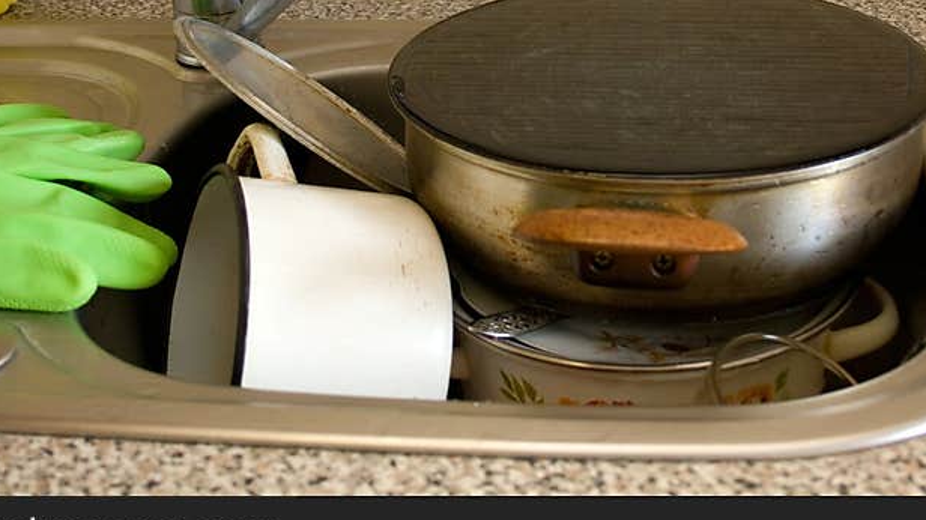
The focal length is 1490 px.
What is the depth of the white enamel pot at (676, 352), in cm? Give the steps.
Endpoints: (454, 352), (892, 341)
Physical span ≈ 21.7 cm
Span in the image = √((892 − 454)² + (352 − 341)²) = 438 px
Depth = focal length × physical span ÷ span in the image = 1490 × 21.7 ÷ 438 = 73.8 cm
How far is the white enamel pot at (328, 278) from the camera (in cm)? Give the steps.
Endpoints: (173, 291), (452, 291)
Physical span ≈ 13.2 cm
Span in the image = 452 − 173 = 279 px
Depth = focal length × physical span ÷ span in the image = 1490 × 13.2 ÷ 279 = 70.5 cm
